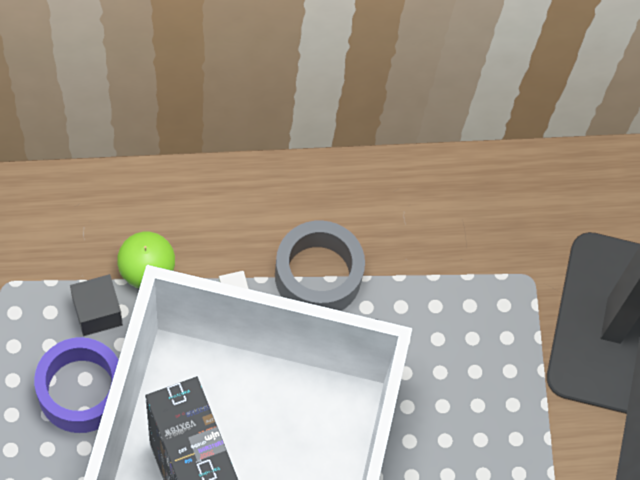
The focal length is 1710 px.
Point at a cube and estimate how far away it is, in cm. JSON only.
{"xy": [96, 305], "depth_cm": 198.9}
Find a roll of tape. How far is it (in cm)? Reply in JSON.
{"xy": [58, 361], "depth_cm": 198.2}
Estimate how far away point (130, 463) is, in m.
1.966
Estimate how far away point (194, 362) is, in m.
2.018
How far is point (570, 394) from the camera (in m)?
2.028
